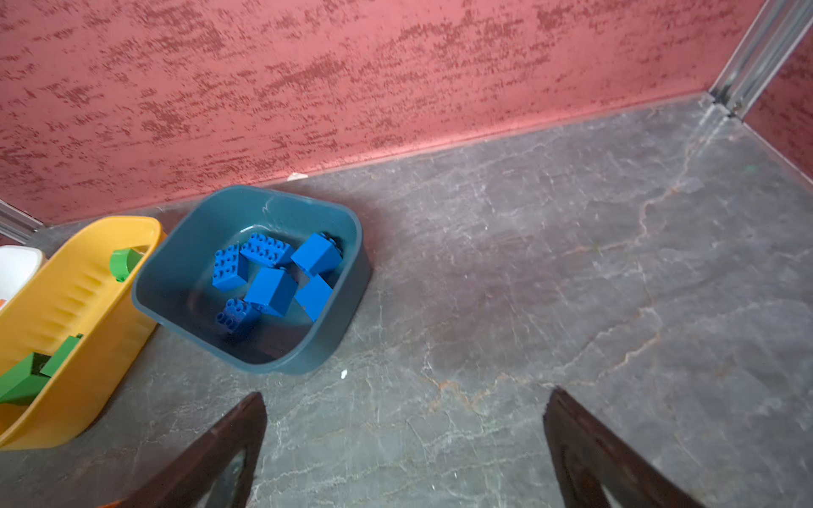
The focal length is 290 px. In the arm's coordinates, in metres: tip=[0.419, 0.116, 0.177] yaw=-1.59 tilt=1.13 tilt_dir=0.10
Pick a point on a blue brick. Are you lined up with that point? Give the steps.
Blue brick: pixel (317, 256)
Going straight down, the gripper lands at: (454, 448)
Offset right in the picture: about -0.122 m
Offset up in the picture: about 0.164 m
Picture right, in the arm's axes = (cos(yaw), sin(yaw)) = (cos(-1.59), sin(-1.59)) = (-0.019, -1.000)
Picture up, in the arm's axes = (-sin(yaw), cos(yaw)) = (1.000, -0.019)
Move = offset right * picture right + offset up * picture up = -0.122 * (-0.019, -1.000) + 0.164 * (1.000, -0.019) = (0.166, 0.119) m
Target = tip + move = (0.419, 0.116) + (0.166, 0.119) = (0.585, 0.235) m
Distance to move = sqrt(0.166^2 + 0.119^2) = 0.204 m
Lined up (within 0.02 m)? 0.204 >= 0.02, so no
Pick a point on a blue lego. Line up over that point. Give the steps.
Blue lego: pixel (230, 276)
Going straight down, the gripper lands at: (454, 448)
Offset right in the picture: about -0.241 m
Offset up in the picture: about 0.165 m
Picture right, in the arm's axes = (cos(yaw), sin(yaw)) = (cos(-1.59), sin(-1.59)) = (-0.019, -1.000)
Picture up, in the arm's axes = (-sin(yaw), cos(yaw)) = (1.000, -0.019)
Move = offset right * picture right + offset up * picture up = -0.241 * (-0.019, -1.000) + 0.165 * (1.000, -0.019) = (0.170, 0.238) m
Target = tip + move = (0.419, 0.116) + (0.170, 0.238) = (0.589, 0.354) m
Distance to move = sqrt(0.170^2 + 0.238^2) = 0.292 m
Lined up already (within 0.02 m)? 0.292 >= 0.02, so no
